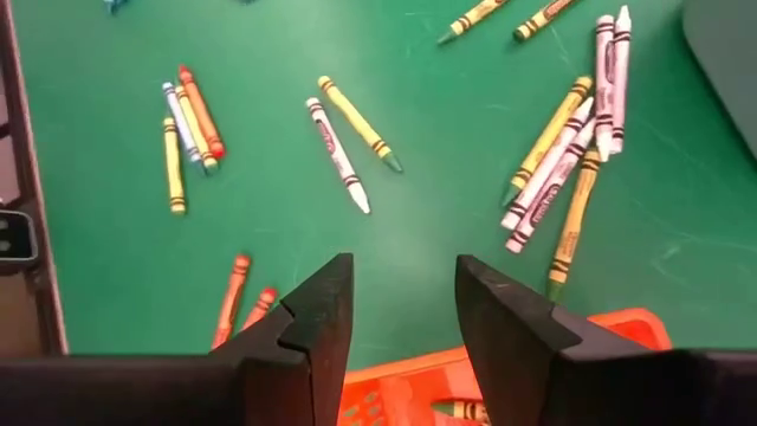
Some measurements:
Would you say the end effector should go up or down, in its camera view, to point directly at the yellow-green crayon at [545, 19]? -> up
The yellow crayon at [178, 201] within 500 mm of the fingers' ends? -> yes
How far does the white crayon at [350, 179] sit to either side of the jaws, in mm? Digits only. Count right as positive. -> -28
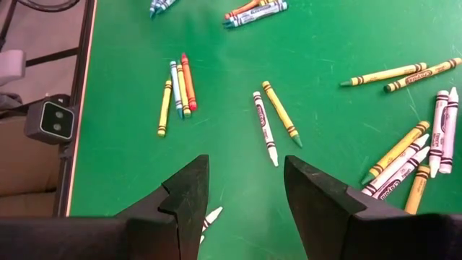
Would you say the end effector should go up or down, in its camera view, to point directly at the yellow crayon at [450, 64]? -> up
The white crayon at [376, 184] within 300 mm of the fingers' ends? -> yes
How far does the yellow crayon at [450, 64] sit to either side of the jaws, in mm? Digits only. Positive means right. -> 223
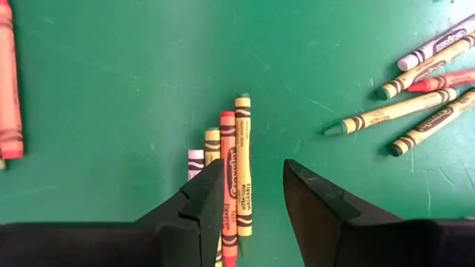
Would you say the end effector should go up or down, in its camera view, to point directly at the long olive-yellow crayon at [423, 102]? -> up
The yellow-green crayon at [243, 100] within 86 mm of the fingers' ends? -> yes
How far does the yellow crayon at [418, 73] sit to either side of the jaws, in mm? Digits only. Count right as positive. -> 102
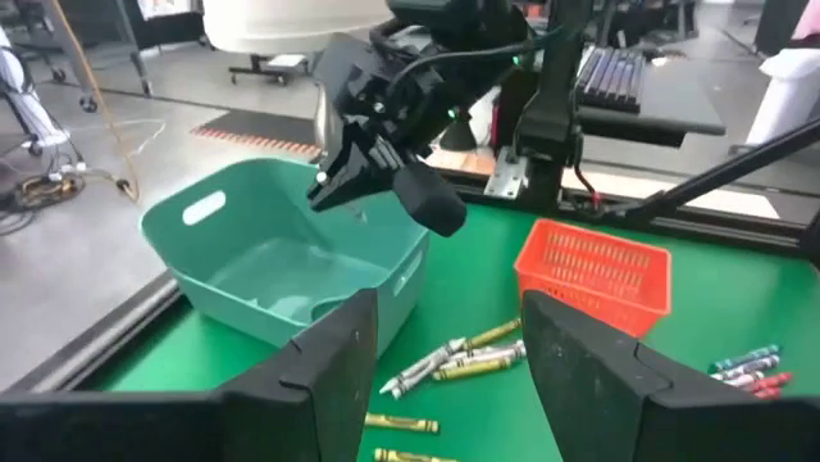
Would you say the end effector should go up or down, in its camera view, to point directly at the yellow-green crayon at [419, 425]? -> down
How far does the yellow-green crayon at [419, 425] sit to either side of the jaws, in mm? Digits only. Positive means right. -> -6
